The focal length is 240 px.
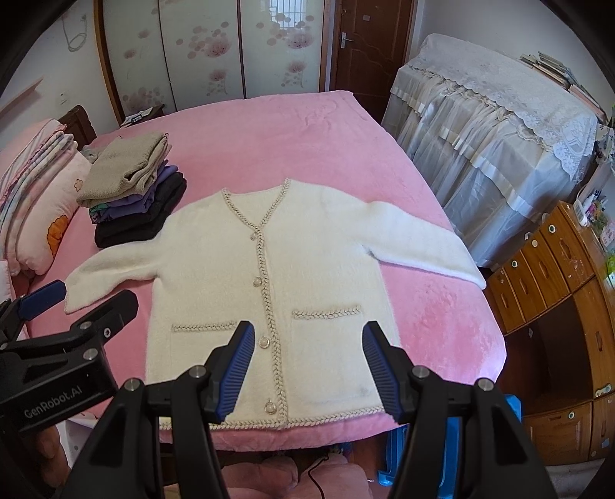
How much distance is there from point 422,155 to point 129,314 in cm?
164.9

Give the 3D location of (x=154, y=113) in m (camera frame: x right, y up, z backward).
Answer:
(-1.375, 1.335, -1.422)

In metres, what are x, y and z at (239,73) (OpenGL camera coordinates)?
(-0.642, 1.749, -1.564)

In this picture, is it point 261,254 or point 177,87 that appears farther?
point 177,87

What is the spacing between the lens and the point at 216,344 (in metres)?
0.424

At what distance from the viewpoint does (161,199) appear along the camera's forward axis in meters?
0.589

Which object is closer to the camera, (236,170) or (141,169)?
(141,169)

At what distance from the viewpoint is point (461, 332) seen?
442mm

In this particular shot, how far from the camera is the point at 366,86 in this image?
2.331 meters

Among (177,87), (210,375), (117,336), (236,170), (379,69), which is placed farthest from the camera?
(379,69)

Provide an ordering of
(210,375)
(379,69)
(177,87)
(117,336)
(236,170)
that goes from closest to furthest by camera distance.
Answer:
(210,375) < (117,336) < (236,170) < (177,87) < (379,69)

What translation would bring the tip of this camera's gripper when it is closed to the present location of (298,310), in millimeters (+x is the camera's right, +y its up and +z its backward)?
(-23, -61, -342)

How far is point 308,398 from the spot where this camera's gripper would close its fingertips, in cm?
32.7

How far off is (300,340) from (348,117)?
1.078 m

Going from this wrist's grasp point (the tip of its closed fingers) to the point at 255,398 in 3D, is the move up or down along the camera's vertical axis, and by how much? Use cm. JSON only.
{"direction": "down", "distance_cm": 21.2}

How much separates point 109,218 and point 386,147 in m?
1.038

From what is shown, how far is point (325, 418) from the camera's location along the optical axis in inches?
14.20

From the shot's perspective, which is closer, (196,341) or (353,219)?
(196,341)

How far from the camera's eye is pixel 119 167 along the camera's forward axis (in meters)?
0.445

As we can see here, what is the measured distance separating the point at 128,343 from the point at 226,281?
0.297 metres

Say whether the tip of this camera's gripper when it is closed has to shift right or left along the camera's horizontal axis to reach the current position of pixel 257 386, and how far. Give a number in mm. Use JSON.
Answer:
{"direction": "left", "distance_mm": 96}

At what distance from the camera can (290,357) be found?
1.376 ft

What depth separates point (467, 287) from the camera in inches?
20.11

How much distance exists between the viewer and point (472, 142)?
872mm

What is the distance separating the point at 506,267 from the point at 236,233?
124.9 centimetres

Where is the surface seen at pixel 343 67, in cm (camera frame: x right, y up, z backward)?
(42.2, 238.3, -209.9)

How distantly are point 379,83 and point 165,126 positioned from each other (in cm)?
265.6
